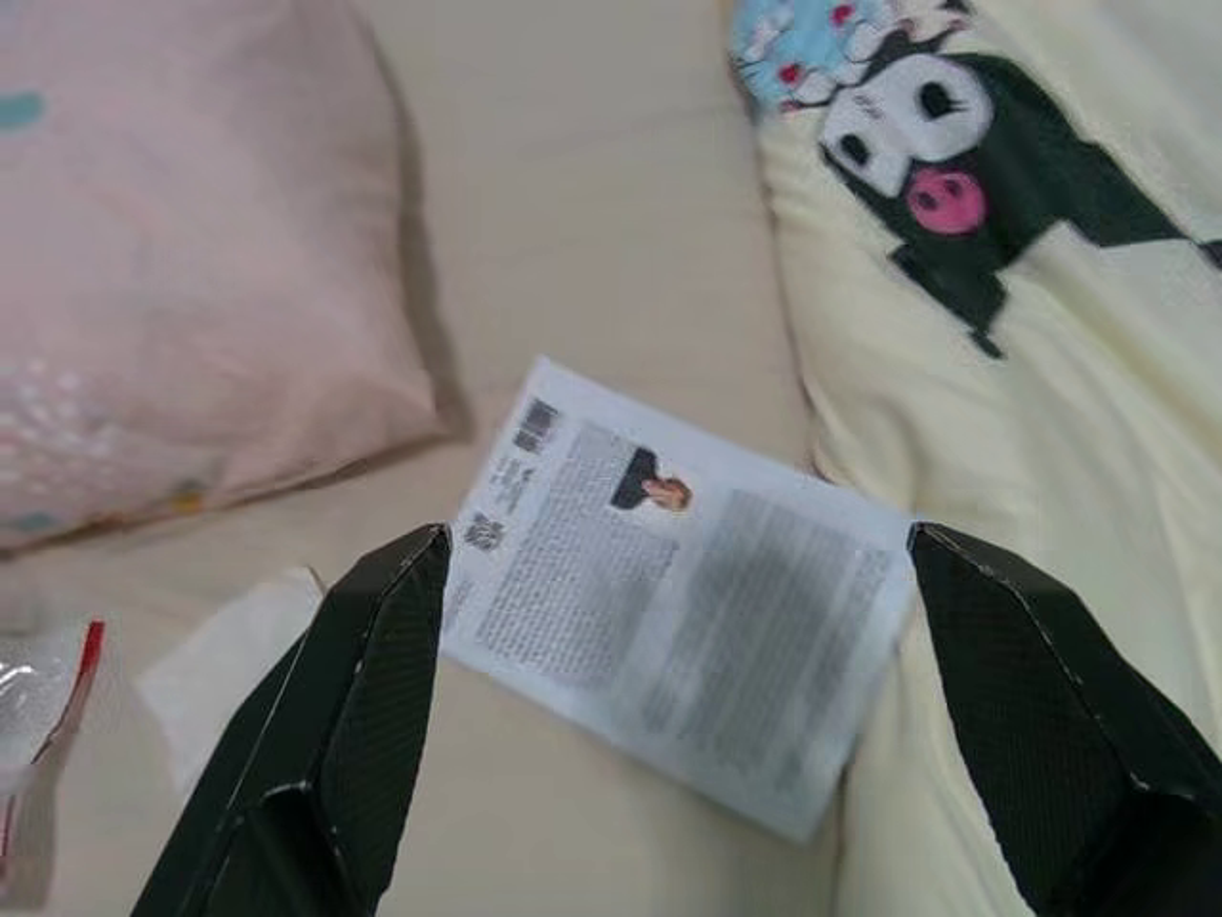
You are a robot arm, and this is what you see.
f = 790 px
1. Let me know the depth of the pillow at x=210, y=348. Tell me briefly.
It's about 335 millimetres away.
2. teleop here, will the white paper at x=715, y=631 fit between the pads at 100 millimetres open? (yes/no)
no
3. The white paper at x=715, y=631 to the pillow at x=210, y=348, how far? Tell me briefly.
That's roughly 247 millimetres.
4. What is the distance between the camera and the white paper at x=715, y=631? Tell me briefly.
The camera is 337 millimetres from the white paper at x=715, y=631.
